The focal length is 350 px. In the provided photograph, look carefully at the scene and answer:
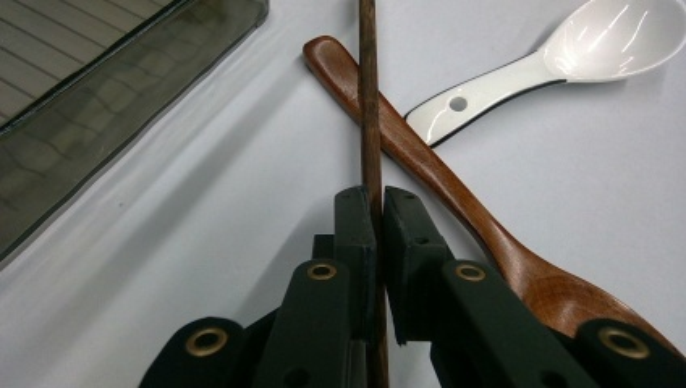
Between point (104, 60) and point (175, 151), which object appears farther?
point (175, 151)

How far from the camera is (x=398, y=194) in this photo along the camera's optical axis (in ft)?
0.321

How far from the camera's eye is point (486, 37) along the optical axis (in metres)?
0.162

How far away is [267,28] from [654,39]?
0.165 metres

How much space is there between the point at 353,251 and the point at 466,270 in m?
0.023

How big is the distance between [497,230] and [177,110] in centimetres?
11.8

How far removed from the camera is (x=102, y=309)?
0.097 meters

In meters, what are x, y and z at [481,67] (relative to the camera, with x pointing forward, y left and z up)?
(0.154, -0.061, 0.056)

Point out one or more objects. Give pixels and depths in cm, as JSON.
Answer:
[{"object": "brown wooden spoon", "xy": [421, 159], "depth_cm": 11.9}, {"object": "thin brown wooden chopstick", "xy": [368, 97], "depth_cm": 12.9}]

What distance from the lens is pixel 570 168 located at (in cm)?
13.4

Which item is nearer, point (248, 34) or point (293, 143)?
point (293, 143)

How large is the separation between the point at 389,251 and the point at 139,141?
0.309ft

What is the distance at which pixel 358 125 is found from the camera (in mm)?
133

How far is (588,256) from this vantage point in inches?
4.65

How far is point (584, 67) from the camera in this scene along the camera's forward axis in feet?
0.473

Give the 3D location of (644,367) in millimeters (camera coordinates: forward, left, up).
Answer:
(50, -43, -25)

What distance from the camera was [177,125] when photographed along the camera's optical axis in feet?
0.413

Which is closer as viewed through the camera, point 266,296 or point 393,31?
point 266,296
